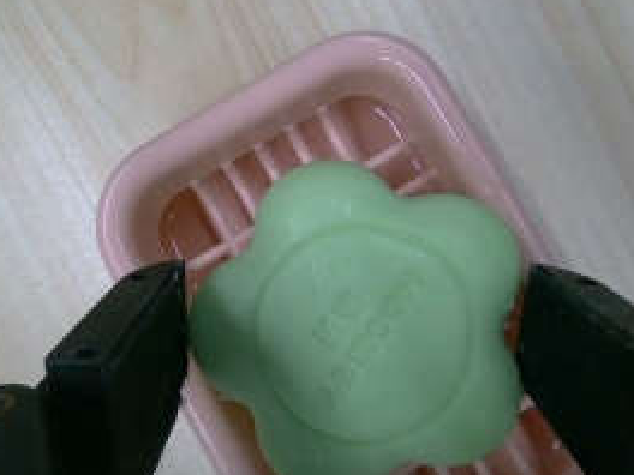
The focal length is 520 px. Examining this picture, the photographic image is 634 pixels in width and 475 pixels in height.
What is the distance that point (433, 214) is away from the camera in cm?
9.6

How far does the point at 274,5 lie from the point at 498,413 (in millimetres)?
120

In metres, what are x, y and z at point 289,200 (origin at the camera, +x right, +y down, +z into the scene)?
(-0.005, -0.007, 0.097)

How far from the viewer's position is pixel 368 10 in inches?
5.82

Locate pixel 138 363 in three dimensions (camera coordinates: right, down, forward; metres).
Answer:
(-0.025, 0.018, 0.071)

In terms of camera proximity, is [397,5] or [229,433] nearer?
[229,433]

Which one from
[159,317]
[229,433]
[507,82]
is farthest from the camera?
[507,82]

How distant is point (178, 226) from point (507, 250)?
0.077 meters

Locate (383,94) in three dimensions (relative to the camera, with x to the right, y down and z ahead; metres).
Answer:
(0.015, -0.032, 0.119)

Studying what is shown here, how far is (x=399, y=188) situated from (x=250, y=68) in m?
0.058

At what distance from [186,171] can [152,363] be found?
0.178 ft

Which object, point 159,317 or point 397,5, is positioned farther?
point 397,5

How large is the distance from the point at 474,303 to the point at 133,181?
0.076m

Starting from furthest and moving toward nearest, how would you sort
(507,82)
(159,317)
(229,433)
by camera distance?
(507,82) → (229,433) → (159,317)

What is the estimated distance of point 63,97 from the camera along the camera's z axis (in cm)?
15.0

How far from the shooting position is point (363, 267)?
94 millimetres

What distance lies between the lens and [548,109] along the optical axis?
0.145 meters

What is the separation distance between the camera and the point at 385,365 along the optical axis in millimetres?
93

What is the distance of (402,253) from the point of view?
0.307 feet

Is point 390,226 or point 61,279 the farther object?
point 61,279

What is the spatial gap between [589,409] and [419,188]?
0.204 ft

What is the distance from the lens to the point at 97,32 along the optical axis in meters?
0.150

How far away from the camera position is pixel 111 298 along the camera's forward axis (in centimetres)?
7.9
